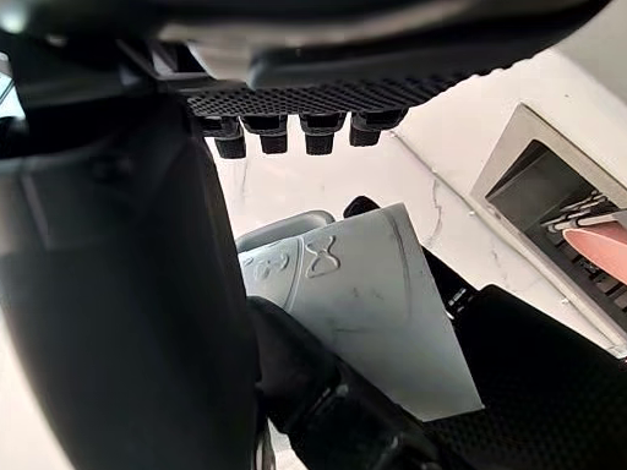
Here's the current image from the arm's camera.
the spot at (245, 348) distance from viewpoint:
0.07 m.
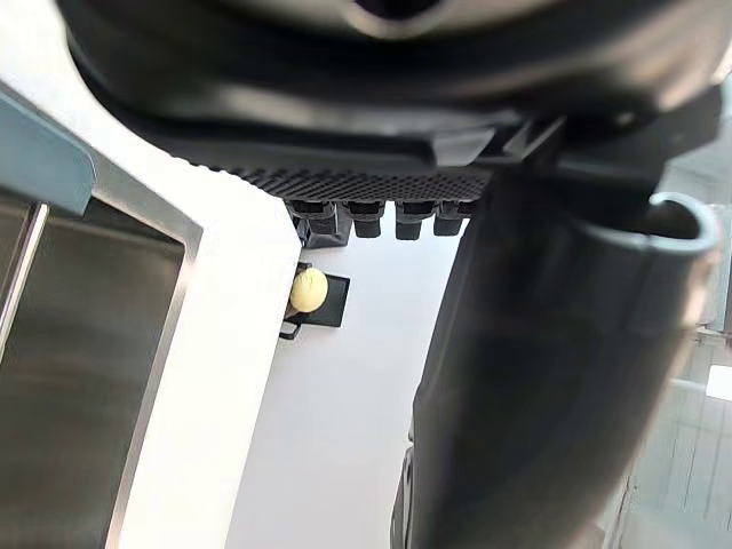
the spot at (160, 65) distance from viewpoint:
0.05 m.
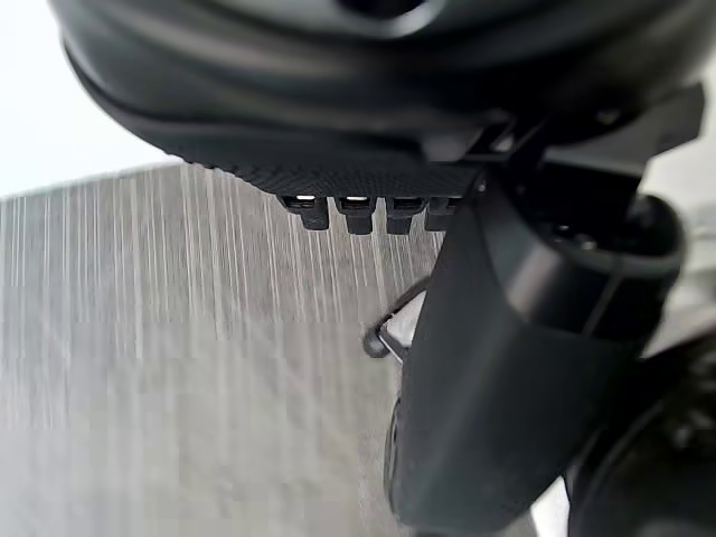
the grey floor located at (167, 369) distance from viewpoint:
0.63 m.
